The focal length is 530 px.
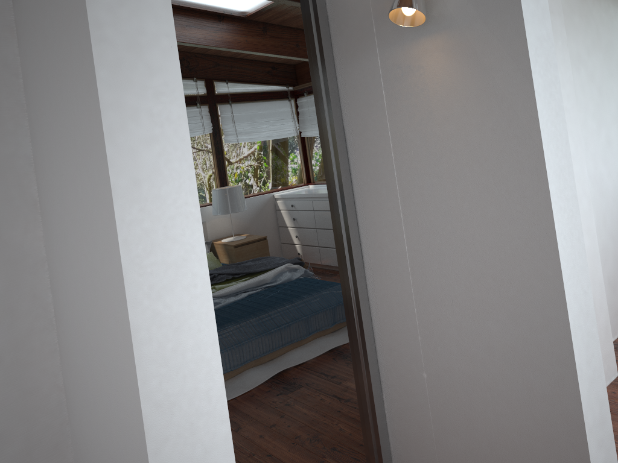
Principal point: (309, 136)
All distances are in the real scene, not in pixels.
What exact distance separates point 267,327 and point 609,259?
2259 mm

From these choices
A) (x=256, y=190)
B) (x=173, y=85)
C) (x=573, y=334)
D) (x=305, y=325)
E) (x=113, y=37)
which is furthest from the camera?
(x=256, y=190)

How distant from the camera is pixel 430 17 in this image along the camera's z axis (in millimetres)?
1686

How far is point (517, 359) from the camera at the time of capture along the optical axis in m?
1.57

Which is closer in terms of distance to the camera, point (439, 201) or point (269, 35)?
point (439, 201)

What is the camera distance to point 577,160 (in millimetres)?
2753

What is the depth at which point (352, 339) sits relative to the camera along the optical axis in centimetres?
204

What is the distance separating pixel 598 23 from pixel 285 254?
4391 millimetres

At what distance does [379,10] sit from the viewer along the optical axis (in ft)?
6.06

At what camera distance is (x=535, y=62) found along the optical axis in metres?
1.46

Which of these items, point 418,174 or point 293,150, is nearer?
point 418,174

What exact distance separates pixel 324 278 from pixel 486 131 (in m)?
4.38

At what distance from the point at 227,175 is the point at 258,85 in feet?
4.10

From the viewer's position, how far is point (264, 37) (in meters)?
5.31

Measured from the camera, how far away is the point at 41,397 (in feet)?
4.16

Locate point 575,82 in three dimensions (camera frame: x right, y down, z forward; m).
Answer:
(1.64, -0.33, 3.23)

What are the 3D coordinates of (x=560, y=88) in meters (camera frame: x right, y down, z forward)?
(0.74, -0.14, 1.54)

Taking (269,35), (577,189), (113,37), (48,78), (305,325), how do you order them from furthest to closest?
(269,35) → (305,325) → (577,189) → (48,78) → (113,37)

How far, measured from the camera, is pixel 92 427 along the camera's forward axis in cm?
113

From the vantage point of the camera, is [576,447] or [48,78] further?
[576,447]

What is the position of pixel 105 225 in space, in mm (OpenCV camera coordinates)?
(-358, 157, 927)

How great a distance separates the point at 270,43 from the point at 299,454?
149 inches

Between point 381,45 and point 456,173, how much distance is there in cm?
52
